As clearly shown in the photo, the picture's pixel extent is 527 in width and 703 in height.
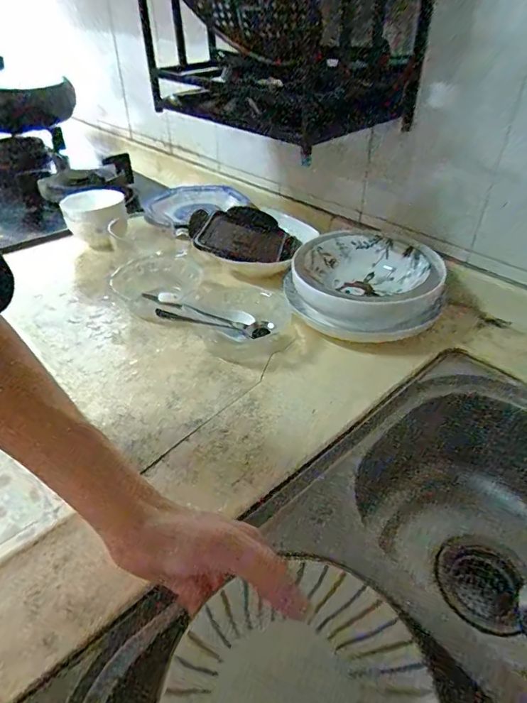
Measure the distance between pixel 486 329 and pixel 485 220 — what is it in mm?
264

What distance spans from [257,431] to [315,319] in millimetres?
193

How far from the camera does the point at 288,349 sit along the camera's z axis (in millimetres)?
571

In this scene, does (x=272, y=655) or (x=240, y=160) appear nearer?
(x=272, y=655)

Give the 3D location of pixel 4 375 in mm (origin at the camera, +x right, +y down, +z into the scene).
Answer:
(-184, 17, 311)

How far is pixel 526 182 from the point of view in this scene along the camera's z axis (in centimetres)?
66.8

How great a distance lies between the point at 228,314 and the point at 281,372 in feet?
0.41

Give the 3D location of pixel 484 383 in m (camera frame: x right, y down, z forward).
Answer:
(0.278, 0.041, 0.550)

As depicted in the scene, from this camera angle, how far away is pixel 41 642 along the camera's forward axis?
12.59 inches

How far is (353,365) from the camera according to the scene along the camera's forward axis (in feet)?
1.82

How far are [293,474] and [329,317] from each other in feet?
0.75

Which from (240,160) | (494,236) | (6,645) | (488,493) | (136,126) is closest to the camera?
(6,645)

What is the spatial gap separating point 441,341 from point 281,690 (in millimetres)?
444

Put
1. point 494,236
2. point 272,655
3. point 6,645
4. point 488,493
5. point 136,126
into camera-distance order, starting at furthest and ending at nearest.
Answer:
point 136,126
point 494,236
point 488,493
point 6,645
point 272,655

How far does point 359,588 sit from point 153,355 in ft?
1.30

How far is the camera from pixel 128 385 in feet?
1.74

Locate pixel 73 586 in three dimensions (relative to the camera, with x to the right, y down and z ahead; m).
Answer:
(-0.152, 0.188, 0.350)

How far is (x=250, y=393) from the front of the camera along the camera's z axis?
0.52 metres

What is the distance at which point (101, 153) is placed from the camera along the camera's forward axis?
1.32 meters

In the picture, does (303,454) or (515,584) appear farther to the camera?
(515,584)

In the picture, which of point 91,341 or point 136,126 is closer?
point 91,341

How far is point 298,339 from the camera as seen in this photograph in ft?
1.92

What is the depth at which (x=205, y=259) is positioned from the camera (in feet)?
2.54
